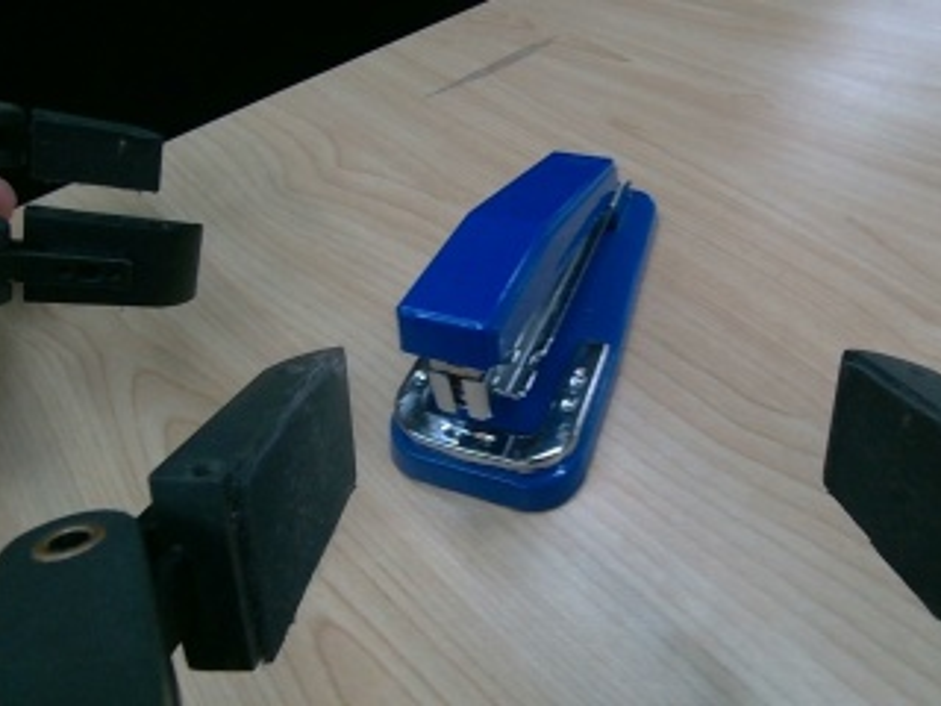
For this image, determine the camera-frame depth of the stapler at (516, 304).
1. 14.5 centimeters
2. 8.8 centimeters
1
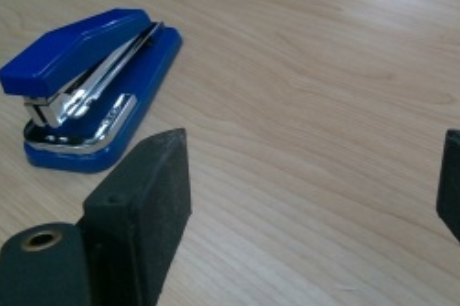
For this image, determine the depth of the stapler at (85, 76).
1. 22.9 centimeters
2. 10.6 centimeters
1
